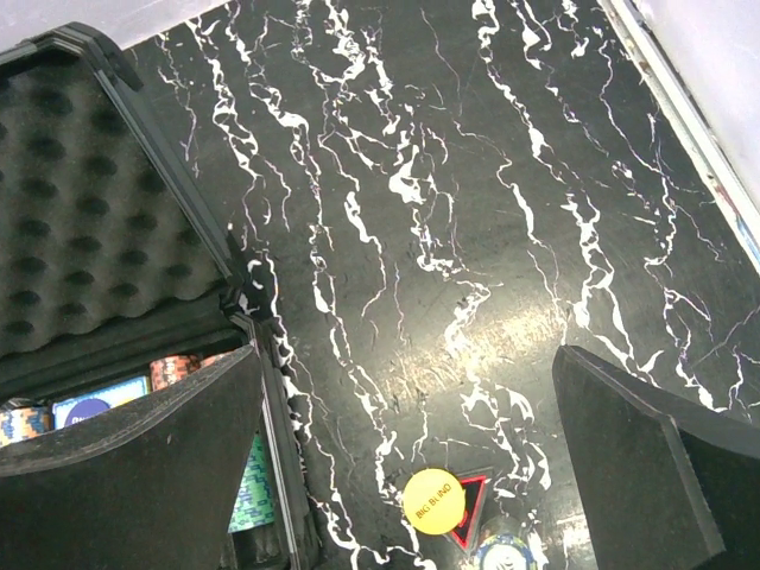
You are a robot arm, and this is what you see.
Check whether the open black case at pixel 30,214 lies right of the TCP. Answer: No.
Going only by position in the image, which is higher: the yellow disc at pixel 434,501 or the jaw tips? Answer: The jaw tips.
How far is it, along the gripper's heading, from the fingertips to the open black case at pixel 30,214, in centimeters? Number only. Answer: 20.5
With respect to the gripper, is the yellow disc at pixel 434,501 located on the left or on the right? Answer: right
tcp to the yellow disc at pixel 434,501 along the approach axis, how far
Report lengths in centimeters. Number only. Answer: 4.7
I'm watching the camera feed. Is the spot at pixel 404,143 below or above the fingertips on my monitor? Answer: Above.
